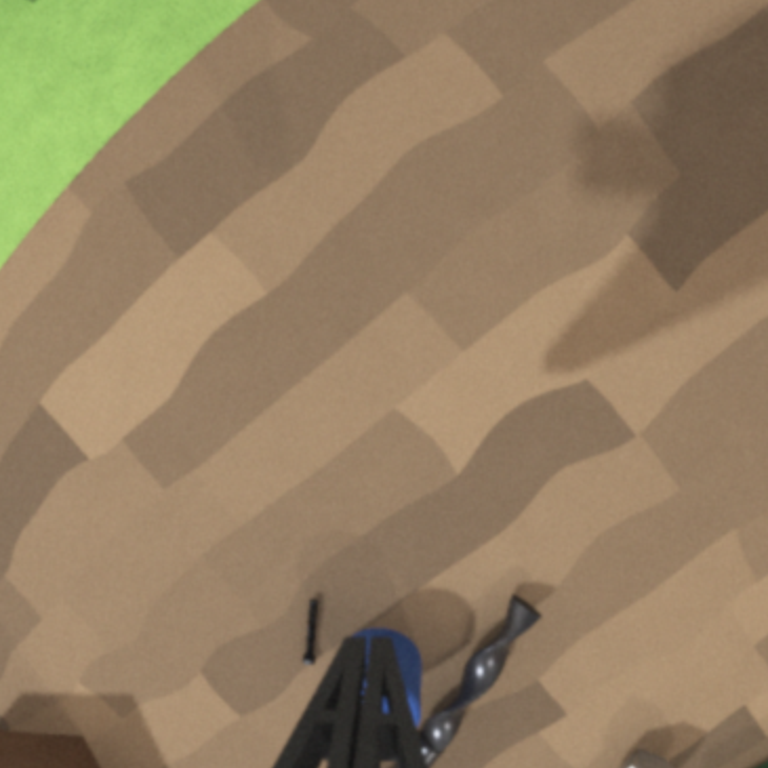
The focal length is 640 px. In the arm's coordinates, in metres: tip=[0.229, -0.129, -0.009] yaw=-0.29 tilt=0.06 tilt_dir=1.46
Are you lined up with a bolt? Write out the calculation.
Bolt: pixel (310, 634)
Spot straight below the gripper: (390, 502)
Offset right in the image ≈ -0.027 m
Offset up in the image ≈ -0.046 m
Image right, in the arm's axes = (cos(yaw), sin(yaw)) = (cos(-0.29), sin(-0.29)) = (0.958, -0.286)
Image up, in the arm's axes = (-sin(yaw), cos(yaw)) = (0.286, 0.958)
Move = offset right × image right + offset up × image up = -0.027 × (0.958, -0.286) + (-0.046) × (0.286, 0.958) = (-0.039, -0.036) m
New position = tip + move = (0.229, -0.129) + (-0.039, -0.036) = (0.190, -0.165) m
Distance to move = √((-0.039)² + (-0.036)²) = 0.053 m
Lined up (within 0.02 m)? 0.053 ≥ 0.02, so no
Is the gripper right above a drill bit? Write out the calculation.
Drill bit: pixel (468, 689)
Spot straight below the gripper: (390, 502)
Offset right in the image ≈ 0.025 m
Offset up in the image ≈ -0.063 m
Image right, in the arm's axes = (cos(yaw), sin(yaw)) = (cos(-0.29), sin(-0.29)) = (0.958, -0.286)
Image up, in the arm's axes = (-sin(yaw), cos(yaw)) = (0.286, 0.958)
Move = offset right × image right + offset up × image up = 0.025 × (0.958, -0.286) + (-0.063) × (0.286, 0.958) = (0.006, -0.068) m
New position = tip + move = (0.229, -0.129) + (0.006, -0.068) = (0.235, -0.197) m
Distance to move = √(0.006² + (-0.068)²) = 0.068 m
Lined up (within 0.02 m)? 0.068 ≥ 0.02, so no
